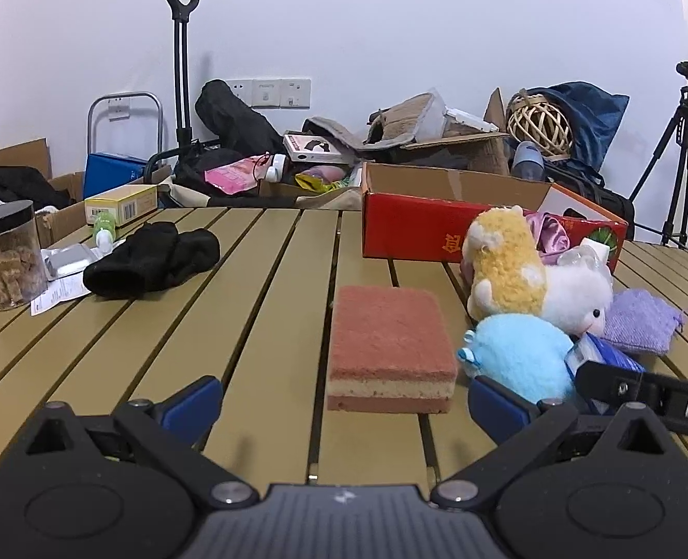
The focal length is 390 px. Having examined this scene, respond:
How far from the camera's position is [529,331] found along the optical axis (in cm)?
21.8

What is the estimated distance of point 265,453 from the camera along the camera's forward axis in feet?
0.59

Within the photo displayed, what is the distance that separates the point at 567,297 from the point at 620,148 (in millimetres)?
1237

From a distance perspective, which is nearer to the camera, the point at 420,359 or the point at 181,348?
the point at 420,359

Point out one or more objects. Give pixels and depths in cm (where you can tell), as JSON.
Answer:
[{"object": "tissue pack", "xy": [602, 356]}, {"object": "red-brown sponge", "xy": [390, 346], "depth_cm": 21.5}, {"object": "snack jar", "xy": [4, 255]}, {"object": "black cloth", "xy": [152, 258], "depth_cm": 31.9}, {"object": "red cardboard box", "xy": [421, 227], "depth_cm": 40.0}]

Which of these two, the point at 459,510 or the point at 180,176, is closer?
the point at 459,510

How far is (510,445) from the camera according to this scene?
0.07 meters

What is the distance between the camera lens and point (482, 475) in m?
0.06

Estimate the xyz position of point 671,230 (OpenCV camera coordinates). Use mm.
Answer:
(1019, -158, 874)

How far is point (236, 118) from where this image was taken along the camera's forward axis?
37.45 inches

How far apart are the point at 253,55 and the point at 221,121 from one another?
0.818 ft

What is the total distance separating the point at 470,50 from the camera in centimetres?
96.6

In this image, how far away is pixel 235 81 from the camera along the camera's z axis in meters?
1.02

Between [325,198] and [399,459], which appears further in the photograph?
[325,198]

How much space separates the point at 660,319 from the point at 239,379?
34.1 cm

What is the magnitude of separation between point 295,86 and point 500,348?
41.46 inches

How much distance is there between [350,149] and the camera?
736 mm

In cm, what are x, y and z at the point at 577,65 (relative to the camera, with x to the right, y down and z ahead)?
(75.9, -70.1, 94.8)
